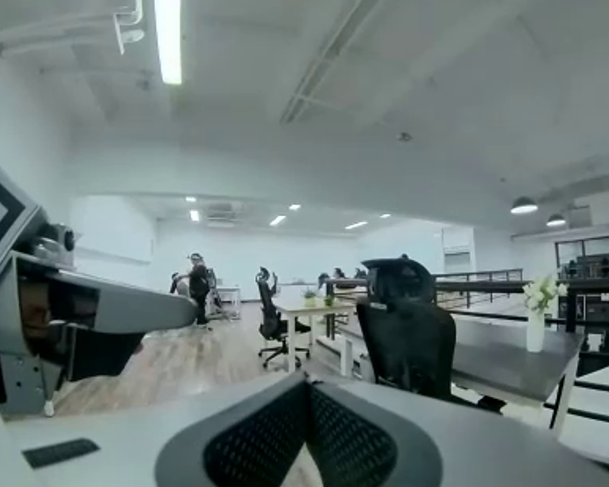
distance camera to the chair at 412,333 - 72 cm
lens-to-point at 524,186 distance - 383 cm
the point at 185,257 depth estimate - 515 cm
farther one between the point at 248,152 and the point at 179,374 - the point at 248,152
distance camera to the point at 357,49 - 214 cm
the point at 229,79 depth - 246 cm
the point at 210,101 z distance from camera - 281 cm
